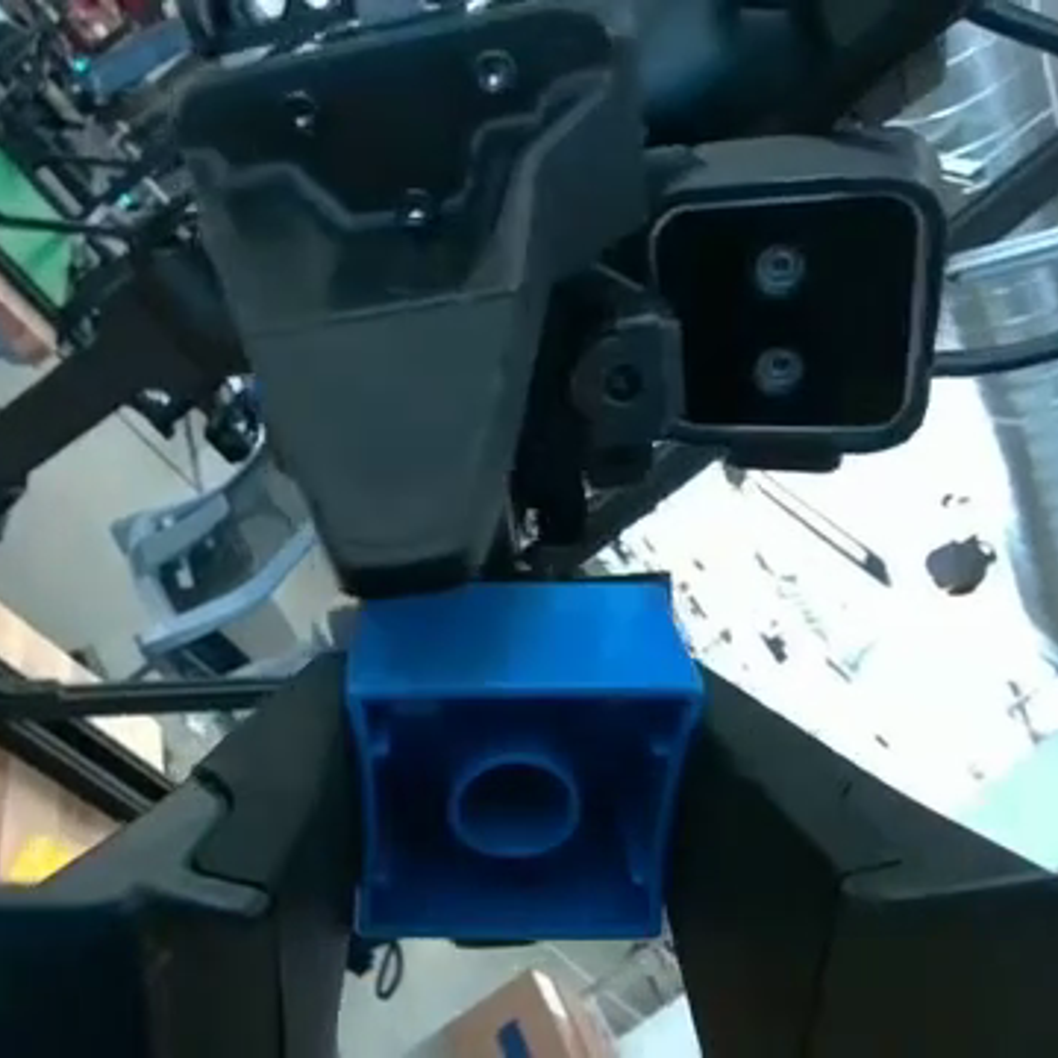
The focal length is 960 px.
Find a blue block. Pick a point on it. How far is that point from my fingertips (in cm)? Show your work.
Where the fingertips would meet: pixel (503, 704), depth ≈ 11.0 cm
Blue block: pixel (521, 695), depth ≈ 8.9 cm
Forward = object depth - fingertip depth = 8.9 - 11.0 = -2.1 cm
Right of the fingertips ≈ 0.0 cm
Down from the fingertips ≈ -0.4 cm
Total distance = sqrt(forward^2 + right^2 + down^2) = sqrt((-2.1)^2 + 0.0^2 + (-0.4)^2) = 2.1 cm
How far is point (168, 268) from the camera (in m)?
0.505
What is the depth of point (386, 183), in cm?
15.3
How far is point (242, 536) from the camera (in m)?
2.347
